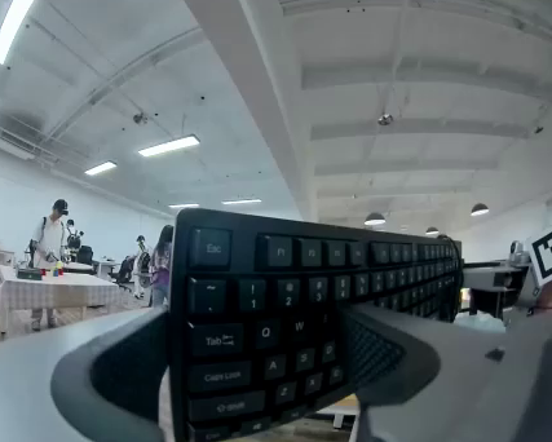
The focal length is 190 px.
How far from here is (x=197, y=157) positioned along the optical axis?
4.432 meters

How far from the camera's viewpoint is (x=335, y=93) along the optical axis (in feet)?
8.871

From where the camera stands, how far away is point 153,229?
6.232 meters

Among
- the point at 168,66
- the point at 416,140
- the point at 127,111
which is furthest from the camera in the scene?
the point at 416,140

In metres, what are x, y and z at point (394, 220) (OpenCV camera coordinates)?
(4.324, 0.012, 6.620)

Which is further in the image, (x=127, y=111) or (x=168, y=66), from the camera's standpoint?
(x=127, y=111)

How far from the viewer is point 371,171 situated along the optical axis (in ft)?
15.418

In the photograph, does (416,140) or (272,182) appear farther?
(272,182)

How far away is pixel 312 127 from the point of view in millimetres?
3648

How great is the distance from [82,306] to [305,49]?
149.42 inches

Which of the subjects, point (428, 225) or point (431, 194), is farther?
point (428, 225)

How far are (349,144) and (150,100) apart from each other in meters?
3.964

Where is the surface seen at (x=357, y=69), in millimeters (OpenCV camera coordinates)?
(1176, -2054, 2168)

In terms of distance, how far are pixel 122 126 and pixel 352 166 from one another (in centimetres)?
537.8

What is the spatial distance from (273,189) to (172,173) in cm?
326.3

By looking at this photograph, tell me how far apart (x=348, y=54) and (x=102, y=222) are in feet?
22.504

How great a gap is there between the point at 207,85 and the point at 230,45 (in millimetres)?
2187

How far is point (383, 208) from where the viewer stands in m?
6.591

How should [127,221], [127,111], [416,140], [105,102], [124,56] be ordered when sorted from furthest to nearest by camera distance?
[127,221] > [416,140] > [127,111] > [105,102] > [124,56]

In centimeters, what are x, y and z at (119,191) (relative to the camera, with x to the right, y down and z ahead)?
(-466.2, -83.6, 468.7)

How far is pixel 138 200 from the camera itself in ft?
17.644

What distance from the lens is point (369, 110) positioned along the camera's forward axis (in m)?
3.044

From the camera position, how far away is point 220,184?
6.107m
